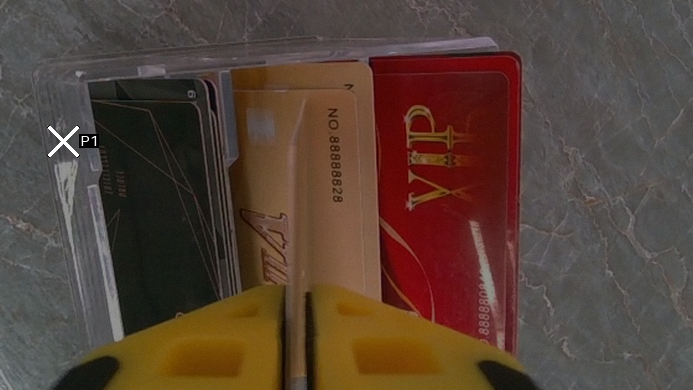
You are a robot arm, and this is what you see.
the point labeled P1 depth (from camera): 0.153 meters
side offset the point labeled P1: left 0.074 meters
